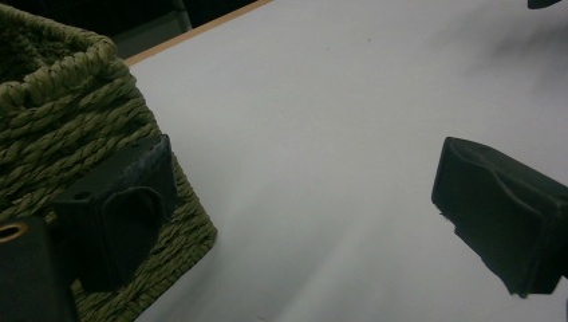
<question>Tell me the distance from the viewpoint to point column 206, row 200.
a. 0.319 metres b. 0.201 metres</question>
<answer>b. 0.201 metres</answer>
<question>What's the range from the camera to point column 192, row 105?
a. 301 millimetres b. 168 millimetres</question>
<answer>a. 301 millimetres</answer>
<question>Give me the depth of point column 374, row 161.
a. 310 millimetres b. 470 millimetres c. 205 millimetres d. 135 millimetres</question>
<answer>c. 205 millimetres</answer>
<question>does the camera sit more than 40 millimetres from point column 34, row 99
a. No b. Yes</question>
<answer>b. Yes</answer>
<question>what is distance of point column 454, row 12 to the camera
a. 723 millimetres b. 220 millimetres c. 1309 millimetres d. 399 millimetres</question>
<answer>d. 399 millimetres</answer>
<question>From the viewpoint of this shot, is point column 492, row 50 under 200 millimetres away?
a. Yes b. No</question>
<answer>b. No</answer>
